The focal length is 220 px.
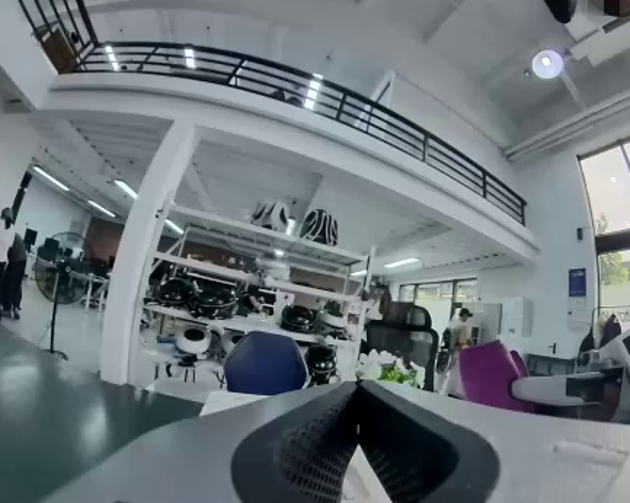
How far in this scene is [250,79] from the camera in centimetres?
235.1

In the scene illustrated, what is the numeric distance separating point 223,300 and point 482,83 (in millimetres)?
5577

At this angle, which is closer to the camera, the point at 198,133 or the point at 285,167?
the point at 198,133

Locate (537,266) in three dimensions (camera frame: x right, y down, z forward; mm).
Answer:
(3630, 183, 2493)

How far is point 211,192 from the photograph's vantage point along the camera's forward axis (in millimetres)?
4010

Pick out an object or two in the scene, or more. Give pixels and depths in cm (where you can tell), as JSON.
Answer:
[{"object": "purple cloth", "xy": [486, 374], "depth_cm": 17.9}, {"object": "white table", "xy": [232, 401]}]

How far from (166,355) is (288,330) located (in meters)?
1.118

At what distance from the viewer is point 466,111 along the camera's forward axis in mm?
3083

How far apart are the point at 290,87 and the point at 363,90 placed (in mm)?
2994

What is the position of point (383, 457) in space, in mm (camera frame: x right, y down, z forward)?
(26, 92, 70)

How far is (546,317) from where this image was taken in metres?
2.113

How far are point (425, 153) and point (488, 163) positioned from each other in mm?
1589

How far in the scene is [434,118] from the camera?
117.29 inches

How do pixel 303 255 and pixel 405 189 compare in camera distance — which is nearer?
pixel 405 189

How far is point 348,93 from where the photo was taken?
8.399 ft

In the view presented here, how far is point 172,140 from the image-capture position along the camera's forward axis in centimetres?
181.6

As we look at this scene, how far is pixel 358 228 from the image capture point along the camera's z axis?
13.236 feet

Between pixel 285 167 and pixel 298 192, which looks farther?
pixel 298 192
